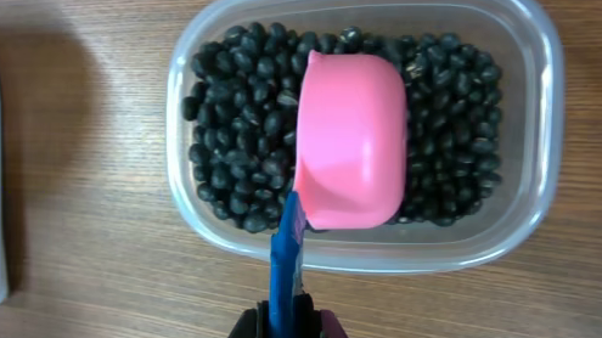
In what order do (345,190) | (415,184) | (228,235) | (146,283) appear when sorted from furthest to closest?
1. (146,283)
2. (415,184)
3. (228,235)
4. (345,190)

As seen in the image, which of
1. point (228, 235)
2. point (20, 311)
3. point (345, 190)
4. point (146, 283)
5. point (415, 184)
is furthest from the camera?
point (20, 311)

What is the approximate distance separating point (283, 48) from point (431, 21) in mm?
65

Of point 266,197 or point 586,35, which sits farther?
point 586,35

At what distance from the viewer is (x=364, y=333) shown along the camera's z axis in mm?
232

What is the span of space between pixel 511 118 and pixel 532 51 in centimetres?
3.1

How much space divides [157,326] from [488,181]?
0.224 metres

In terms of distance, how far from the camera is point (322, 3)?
168 mm

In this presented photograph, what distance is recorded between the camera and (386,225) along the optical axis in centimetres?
19.8

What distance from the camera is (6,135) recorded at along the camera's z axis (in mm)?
285

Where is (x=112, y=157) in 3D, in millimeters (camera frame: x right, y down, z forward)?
(-129, -8, 267)

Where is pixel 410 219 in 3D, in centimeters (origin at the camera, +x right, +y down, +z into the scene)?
(5.4, 2.5, 19.4)

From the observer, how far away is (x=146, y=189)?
261 millimetres

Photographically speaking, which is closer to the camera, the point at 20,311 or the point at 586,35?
the point at 586,35

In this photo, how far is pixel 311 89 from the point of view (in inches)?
5.63

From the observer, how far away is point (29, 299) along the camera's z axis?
0.283 metres

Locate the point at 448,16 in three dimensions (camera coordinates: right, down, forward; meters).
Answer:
(0.061, -0.063, 0.167)

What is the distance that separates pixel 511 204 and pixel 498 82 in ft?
0.190

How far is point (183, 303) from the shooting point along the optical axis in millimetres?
257

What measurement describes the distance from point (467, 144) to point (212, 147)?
116mm

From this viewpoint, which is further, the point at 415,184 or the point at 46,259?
the point at 46,259

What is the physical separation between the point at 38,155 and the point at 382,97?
259 mm

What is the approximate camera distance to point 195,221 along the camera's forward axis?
174mm
